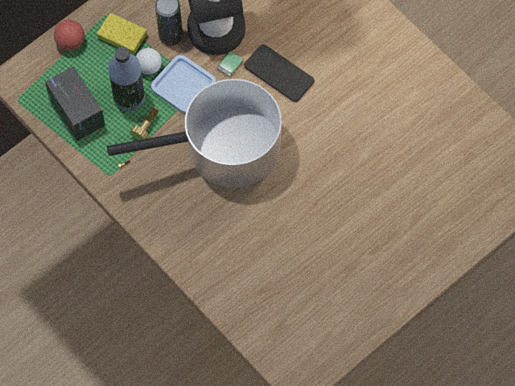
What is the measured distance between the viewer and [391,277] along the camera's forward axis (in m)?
4.08

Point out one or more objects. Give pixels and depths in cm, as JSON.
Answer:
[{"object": "phone", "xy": [279, 72], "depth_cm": 428.1}, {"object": "can", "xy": [169, 22], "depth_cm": 422.6}]

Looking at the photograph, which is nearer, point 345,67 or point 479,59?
point 345,67

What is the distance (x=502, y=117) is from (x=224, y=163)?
618 mm

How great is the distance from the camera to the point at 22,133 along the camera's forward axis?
519.4cm

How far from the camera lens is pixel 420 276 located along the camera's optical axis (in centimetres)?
408.2

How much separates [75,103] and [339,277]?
66.8 cm

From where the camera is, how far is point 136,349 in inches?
195.57

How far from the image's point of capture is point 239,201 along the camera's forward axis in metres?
4.16

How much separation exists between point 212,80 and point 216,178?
0.24 metres

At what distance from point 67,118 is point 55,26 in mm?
271

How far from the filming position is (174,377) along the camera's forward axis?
493.4 centimetres

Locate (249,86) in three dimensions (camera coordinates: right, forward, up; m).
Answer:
(-0.016, 4.164, 0.223)

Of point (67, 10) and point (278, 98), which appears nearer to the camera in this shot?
point (278, 98)

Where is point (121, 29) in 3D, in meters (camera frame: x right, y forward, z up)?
(-0.294, 4.311, 0.355)

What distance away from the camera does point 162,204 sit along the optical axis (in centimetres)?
416.1

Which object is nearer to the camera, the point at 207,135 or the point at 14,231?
the point at 207,135

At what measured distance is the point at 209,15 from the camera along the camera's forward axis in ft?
13.72
